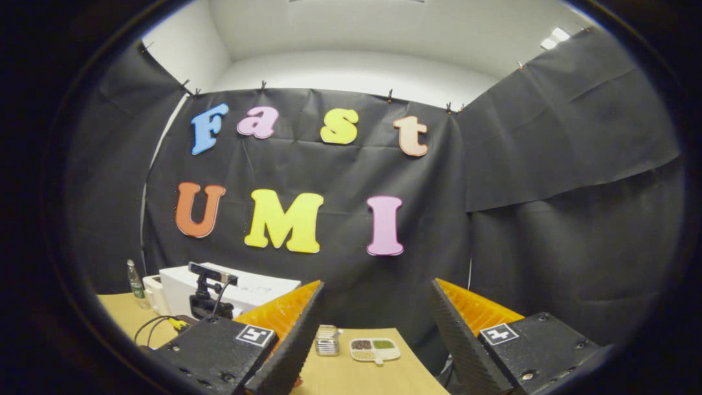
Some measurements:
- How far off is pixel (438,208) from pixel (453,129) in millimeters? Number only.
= 621
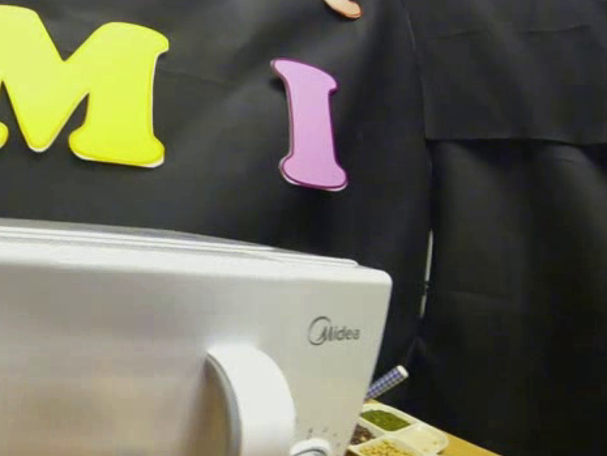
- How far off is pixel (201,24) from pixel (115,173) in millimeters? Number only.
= 363
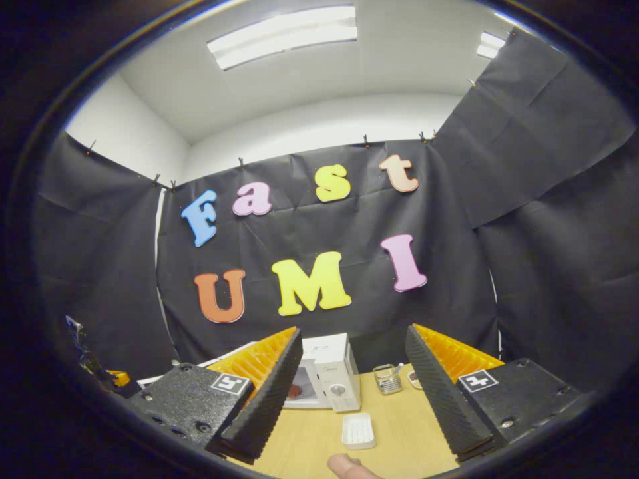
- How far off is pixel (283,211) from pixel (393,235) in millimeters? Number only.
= 598
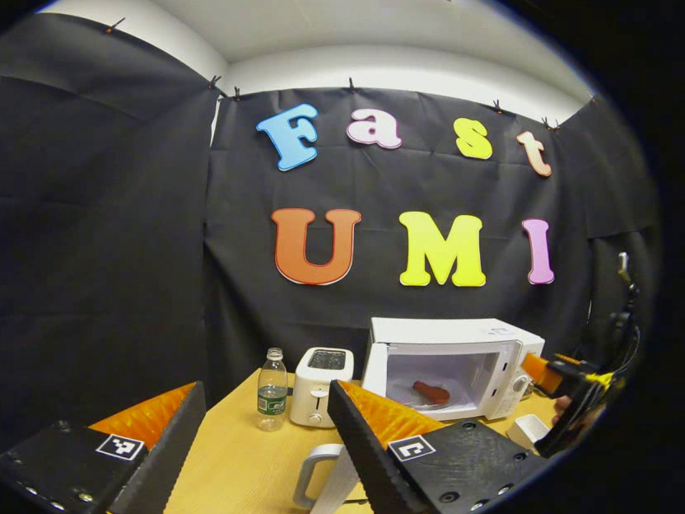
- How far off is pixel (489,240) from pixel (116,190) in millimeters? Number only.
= 1240
